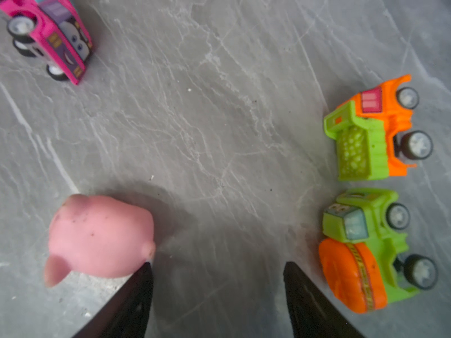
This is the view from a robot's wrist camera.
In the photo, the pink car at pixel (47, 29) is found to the left of the gripper.
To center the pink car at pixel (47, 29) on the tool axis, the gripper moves 7.2 centimetres to the left and 9.9 centimetres up.
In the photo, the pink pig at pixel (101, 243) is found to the left of the gripper.
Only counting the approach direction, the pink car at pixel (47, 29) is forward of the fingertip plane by 3.6 centimetres.
